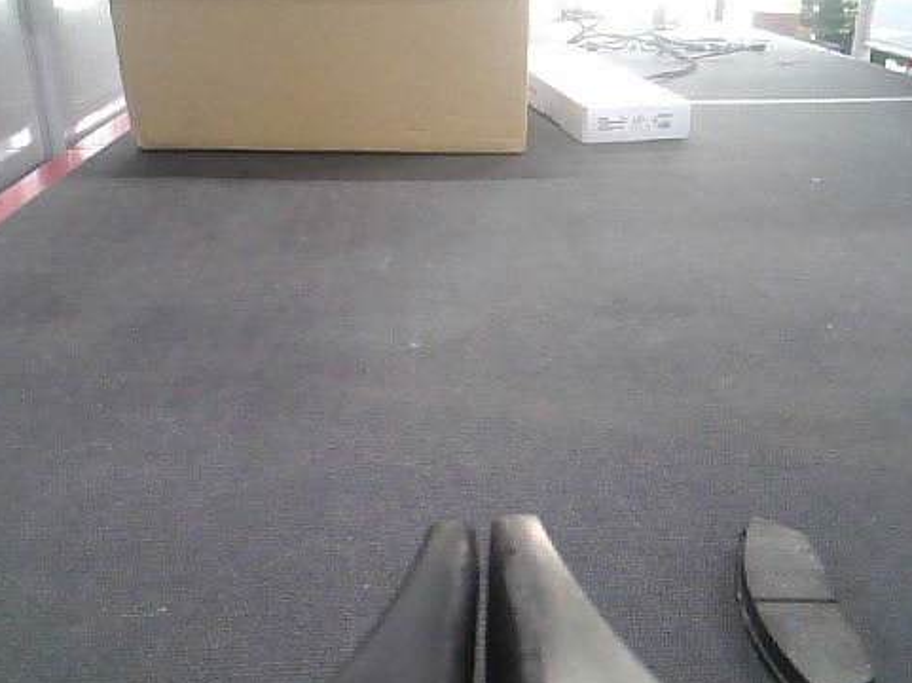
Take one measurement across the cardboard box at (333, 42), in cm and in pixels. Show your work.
Physical size ≈ 45.1 cm
Opposite edges: (118, 42), (526, 42)
Size in the image = 526 - 118 = 408 px
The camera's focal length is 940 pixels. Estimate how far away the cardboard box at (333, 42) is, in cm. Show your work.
Distance from the camera = focal length * physical size / size in the image = 940 * 45.1 / 408 = 103.9 cm
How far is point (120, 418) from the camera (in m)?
0.514
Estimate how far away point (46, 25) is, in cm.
113.3
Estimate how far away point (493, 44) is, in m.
1.061
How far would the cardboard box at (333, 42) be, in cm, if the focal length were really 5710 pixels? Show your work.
Distance from the camera = focal length * physical size / size in the image = 5710 * 45.1 / 408 = 631.2 cm
